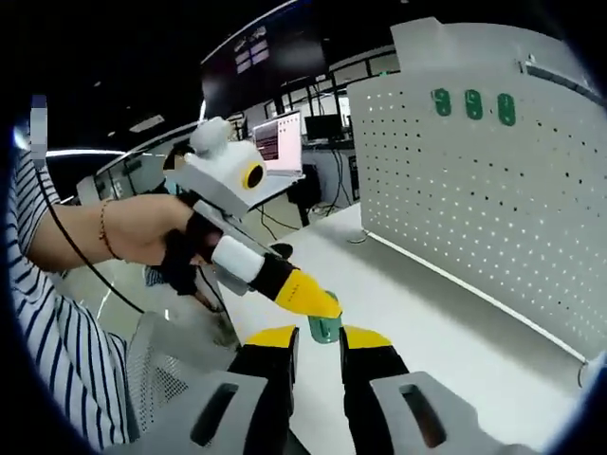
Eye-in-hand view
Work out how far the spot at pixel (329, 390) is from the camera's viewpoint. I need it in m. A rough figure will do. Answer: 0.21 m
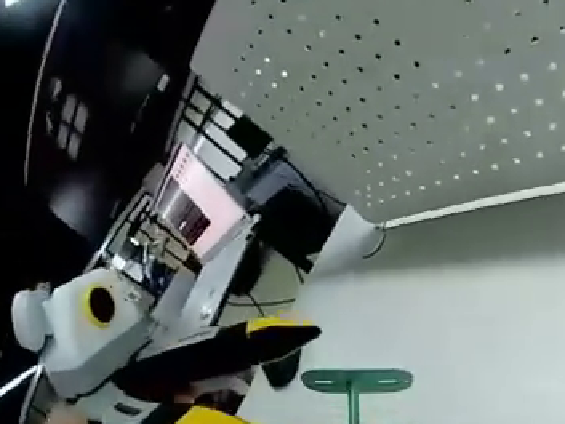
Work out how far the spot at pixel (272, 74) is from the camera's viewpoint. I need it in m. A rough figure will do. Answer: 0.37 m
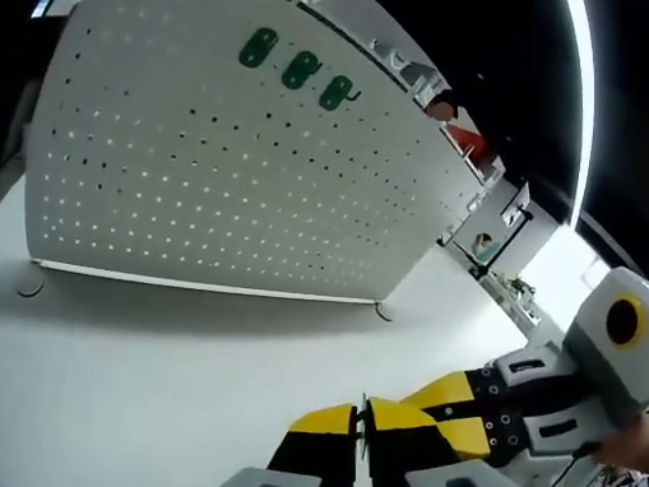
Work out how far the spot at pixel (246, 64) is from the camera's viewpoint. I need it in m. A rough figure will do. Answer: 0.21 m
